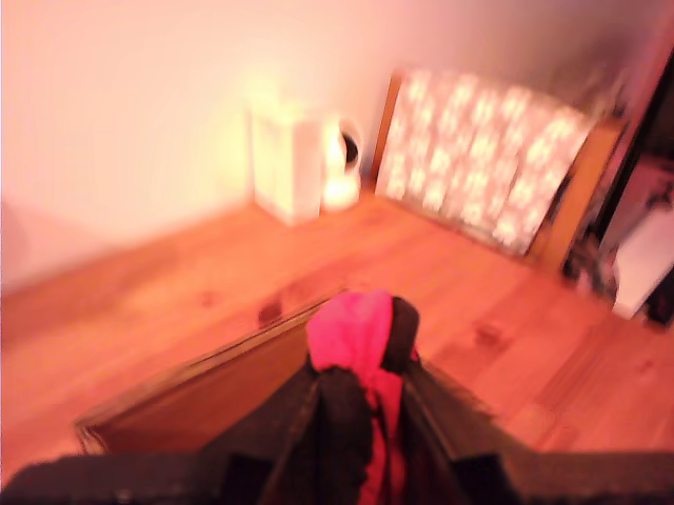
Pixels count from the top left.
Prompt: Please report the distance between the lens and the footbag at <363, 348>. Tell me briefly.
Response: In this image, the depth of the footbag at <363, 348> is roughly 4.2 inches.

Prompt: What distance is the surface at <12, 244> from the camera at? Tell me briefly.
Response: The surface at <12, 244> lies at roughly 20.3 inches from the camera.

Prompt: What's the as-the-crow-flies distance from the footbag at <363, 348> to the surface at <522, 44>? Tell me briefly.
Response: As the crow flies, the footbag at <363, 348> to the surface at <522, 44> is 42.8 inches.

